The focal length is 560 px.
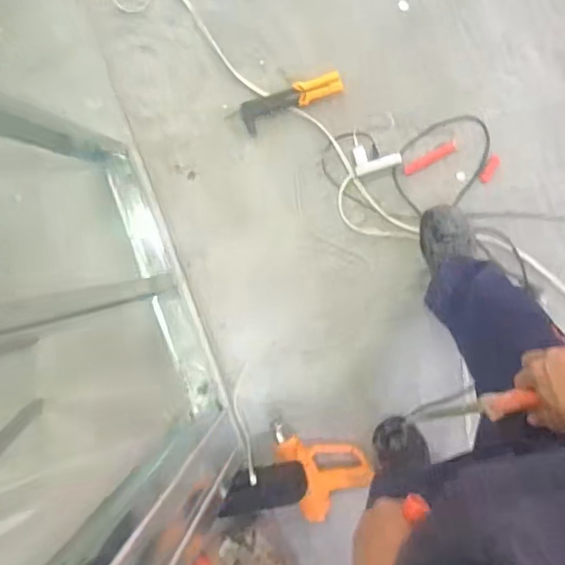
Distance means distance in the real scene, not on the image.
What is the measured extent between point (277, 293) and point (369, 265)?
0.813 ft

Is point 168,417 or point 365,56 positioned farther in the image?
point 168,417

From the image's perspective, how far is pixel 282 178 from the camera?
1406 millimetres

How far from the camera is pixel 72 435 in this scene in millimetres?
1483

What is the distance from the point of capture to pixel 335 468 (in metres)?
1.42

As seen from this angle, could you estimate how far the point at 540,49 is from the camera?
4.280 feet

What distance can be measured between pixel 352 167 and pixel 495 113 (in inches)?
14.72

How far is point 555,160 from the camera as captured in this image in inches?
52.13

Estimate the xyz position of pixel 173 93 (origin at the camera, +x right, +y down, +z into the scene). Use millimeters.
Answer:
(-287, -502, 1435)

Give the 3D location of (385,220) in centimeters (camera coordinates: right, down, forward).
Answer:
(26.0, -16.0, 139.6)

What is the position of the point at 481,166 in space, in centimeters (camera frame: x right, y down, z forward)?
(49.4, -28.9, 134.5)

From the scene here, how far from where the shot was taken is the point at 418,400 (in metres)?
1.44

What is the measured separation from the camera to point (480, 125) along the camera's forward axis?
132.8cm

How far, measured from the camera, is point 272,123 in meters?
1.38

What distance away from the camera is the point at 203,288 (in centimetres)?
146.2

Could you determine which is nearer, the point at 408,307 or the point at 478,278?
the point at 478,278

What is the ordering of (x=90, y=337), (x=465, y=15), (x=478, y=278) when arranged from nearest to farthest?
1. (x=478, y=278)
2. (x=465, y=15)
3. (x=90, y=337)

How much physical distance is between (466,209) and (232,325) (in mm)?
657

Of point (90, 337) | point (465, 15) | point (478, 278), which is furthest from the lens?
point (90, 337)

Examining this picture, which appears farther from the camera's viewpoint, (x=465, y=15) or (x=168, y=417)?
(x=168, y=417)

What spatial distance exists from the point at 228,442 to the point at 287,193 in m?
0.62

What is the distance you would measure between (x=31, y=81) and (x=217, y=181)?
1.968ft

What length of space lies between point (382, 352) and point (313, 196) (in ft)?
1.42
